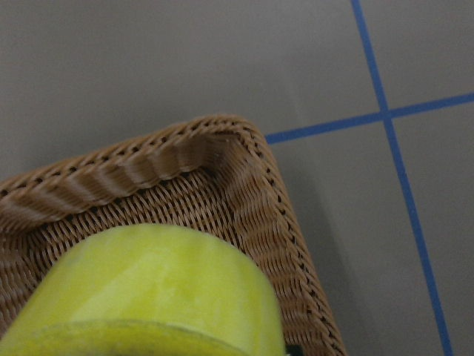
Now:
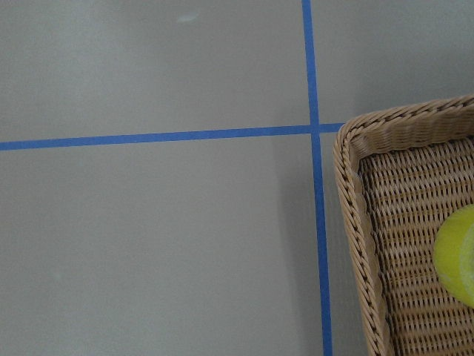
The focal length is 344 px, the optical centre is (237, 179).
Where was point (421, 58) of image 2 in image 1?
[100, 91]
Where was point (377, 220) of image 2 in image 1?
hidden
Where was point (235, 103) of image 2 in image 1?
out of view
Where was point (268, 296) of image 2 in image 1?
out of view
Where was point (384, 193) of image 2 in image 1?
hidden
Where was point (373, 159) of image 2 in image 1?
[44, 230]
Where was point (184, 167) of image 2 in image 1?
out of view
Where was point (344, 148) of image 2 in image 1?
out of view
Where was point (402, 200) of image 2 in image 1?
hidden
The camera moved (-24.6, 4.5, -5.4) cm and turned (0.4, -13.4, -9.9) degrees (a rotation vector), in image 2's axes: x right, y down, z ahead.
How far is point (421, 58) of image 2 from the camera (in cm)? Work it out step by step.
In image 1: (100, 91)
Lens distortion: small
Without the rotation = (100, 91) rotated by (-0.4, 13.4, 9.9) degrees = (202, 84)
Disparity in x = 202 - 421 = -219 px
Pixels from centre = 202 - 237 = -35 px
Depth = (focal length · move right - pixels from centre · move ahead) / disparity = (344 · (-24.6) - (-35) · (-5.4)) / (-219) = (-8462.4 - 189) / (-219) = -8651.4 / (-219) = 39.5 cm
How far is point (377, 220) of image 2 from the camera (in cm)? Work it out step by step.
In image 1: hidden, so can't triangulate
Depth ≈ 36.8 cm
